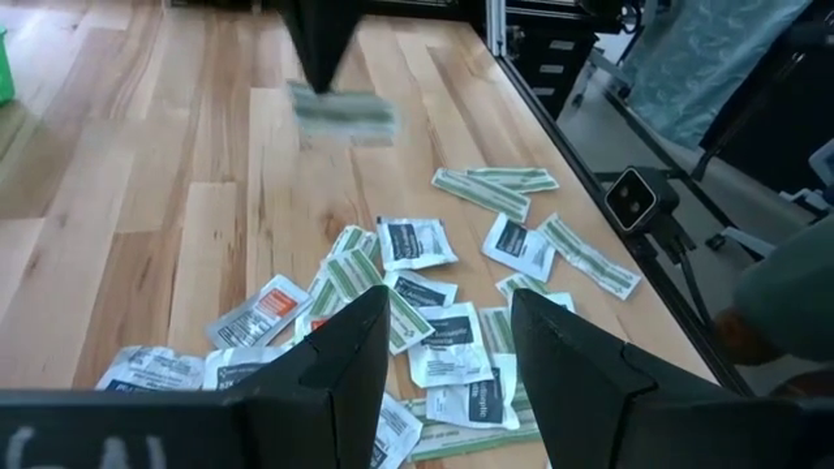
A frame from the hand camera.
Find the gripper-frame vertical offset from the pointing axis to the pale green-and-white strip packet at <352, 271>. Down 6.9 cm.
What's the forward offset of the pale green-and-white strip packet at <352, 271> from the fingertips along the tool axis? 17.7 cm.
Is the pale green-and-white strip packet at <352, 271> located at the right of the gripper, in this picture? No.
